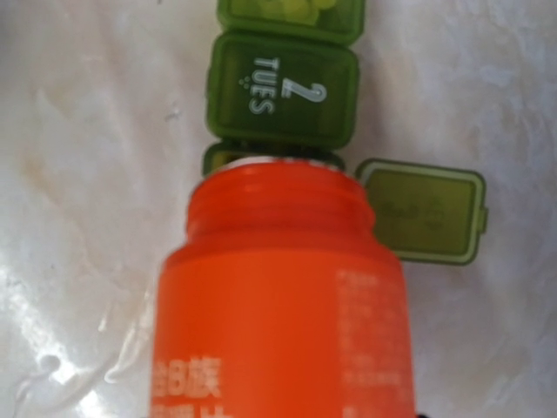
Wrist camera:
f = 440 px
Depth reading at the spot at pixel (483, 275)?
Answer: 0.161 m
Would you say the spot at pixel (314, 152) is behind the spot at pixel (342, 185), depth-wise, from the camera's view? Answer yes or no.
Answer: Yes
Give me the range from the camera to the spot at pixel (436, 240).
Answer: 0.129 m
